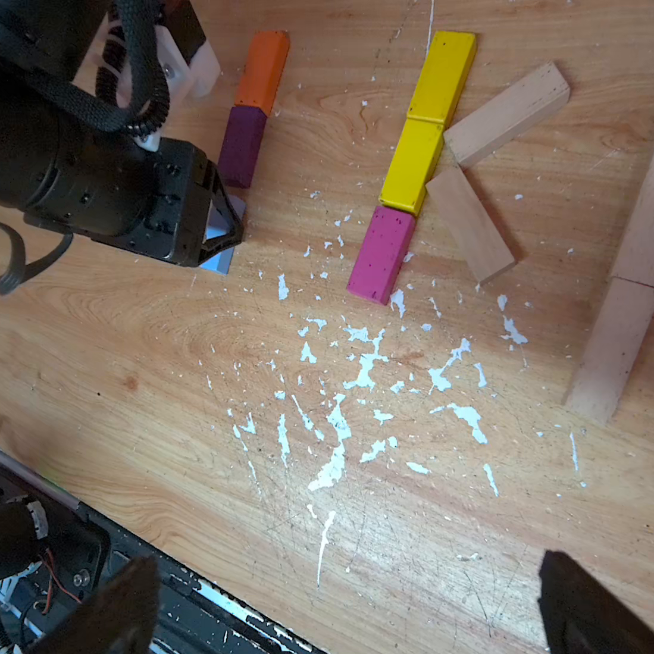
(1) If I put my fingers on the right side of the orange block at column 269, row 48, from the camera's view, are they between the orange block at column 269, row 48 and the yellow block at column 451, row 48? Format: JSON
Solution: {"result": "yes"}
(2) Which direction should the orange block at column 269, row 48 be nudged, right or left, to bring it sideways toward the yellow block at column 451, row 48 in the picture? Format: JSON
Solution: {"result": "right"}
